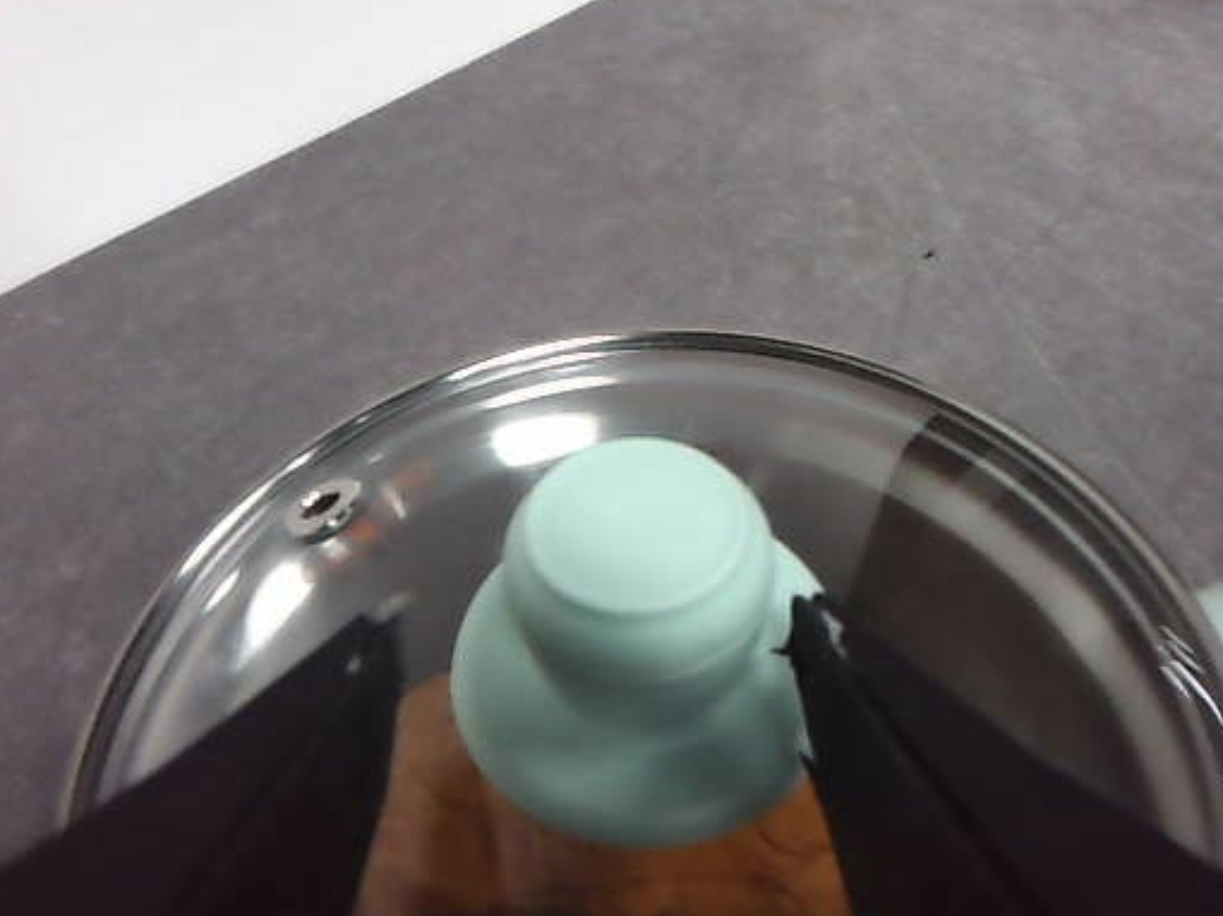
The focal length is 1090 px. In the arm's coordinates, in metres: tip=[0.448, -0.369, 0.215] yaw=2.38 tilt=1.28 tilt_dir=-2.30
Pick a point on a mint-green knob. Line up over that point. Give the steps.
Mint-green knob: at (631, 615)
Spot straight below the gripper: (609, 634)
Gap right in the picture ≈ 0.003 m
Gap up in the picture ≈ -0.004 m
Picture right, in the arm's axes = (cos(yaw), sin(yaw)) = (cos(2.38), sin(2.38)) = (-0.724, 0.690)
Picture up, in the arm's axes = (-sin(yaw), cos(yaw)) = (-0.690, -0.724)
Move = gap right × picture right + gap up × picture up = 0.003 × (-0.724, 0.690) + (-0.004) × (-0.690, -0.724) = (0.001, 0.005) m
Goal = tip + move = (0.448, -0.369) + (0.001, 0.005) = (0.449, -0.364) m
Length of the move = √(0.001² + 0.005²) = 0.005 m
Lined up already (within 0.02 m)? 0.005 < 0.02, so yes
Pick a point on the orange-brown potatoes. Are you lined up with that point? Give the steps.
Orange-brown potatoes: at (428, 806)
Spot straight below the gripper: (609, 634)
Gap right in the picture ≈ -0.030 m
Gap up in the picture ≈ 0.005 m (measured in the arm's xy plane; from this camera angle, the point appears below the landing spot)
Picture right, in the arm's axes = (cos(yaw), sin(yaw)) = (cos(2.38), sin(2.38)) = (-0.724, 0.690)
Picture up, in the arm's axes = (-sin(yaw), cos(yaw)) = (-0.690, -0.724)
Move = gap right × picture right + gap up × picture up = -0.030 × (-0.724, 0.690) + 0.005 × (-0.690, -0.724) = (0.018, -0.024) m
Goal = tip + move = (0.448, -0.369) + (0.018, -0.024) = (0.466, -0.393) m
Length of the move = √(0.018² + (-0.024)²) = 0.030 m
Lined up (within 0.02 m)? 0.030 ≥ 0.02, so no
